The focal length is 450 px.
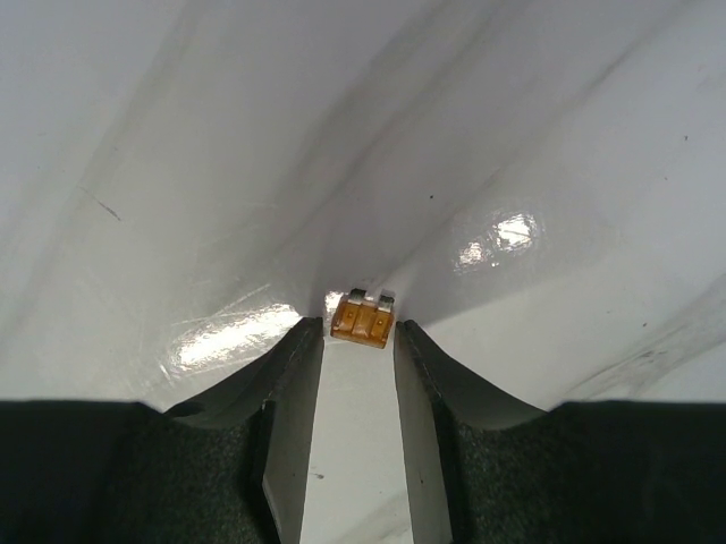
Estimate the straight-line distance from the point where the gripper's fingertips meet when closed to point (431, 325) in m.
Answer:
0.028

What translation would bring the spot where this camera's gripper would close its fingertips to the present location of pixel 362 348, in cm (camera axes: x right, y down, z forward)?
(0.4, 0.8, 0.8)

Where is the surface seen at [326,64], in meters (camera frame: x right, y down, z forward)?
(-0.010, -0.054, 0.113)

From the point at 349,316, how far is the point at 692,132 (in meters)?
0.112

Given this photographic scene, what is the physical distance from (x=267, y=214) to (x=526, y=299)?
88mm

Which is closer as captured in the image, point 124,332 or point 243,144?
point 243,144

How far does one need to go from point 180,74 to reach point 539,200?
105 millimetres

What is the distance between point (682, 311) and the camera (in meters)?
0.150

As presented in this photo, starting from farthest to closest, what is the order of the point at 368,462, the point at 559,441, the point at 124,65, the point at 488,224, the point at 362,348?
the point at 368,462 → the point at 362,348 → the point at 488,224 → the point at 124,65 → the point at 559,441

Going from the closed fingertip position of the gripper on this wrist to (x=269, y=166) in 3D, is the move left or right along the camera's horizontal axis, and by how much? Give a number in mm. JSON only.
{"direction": "left", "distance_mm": 22}

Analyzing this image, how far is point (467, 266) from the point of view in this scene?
0.142 meters

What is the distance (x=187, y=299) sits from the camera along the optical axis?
0.147 meters

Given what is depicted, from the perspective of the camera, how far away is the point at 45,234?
135 mm

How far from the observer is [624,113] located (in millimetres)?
119

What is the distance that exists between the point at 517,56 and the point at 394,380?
11.2 centimetres

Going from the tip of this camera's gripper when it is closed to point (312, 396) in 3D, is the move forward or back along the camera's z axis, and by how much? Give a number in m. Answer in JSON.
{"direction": "back", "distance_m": 0.021}

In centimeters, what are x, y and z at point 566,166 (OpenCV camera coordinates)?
(5.7, -3.1, 12.6)

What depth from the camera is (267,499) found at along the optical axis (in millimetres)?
67

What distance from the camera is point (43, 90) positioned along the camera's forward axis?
11.5 centimetres

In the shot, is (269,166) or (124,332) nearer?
(269,166)

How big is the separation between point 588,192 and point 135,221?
135mm

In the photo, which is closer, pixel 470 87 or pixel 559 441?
pixel 559 441

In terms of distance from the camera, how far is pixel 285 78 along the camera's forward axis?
115 mm

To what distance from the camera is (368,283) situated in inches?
5.69

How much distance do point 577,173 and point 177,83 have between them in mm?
112

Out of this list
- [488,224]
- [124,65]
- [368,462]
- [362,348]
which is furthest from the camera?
[368,462]

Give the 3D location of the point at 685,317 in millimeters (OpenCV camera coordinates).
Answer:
(110, 15, 152)
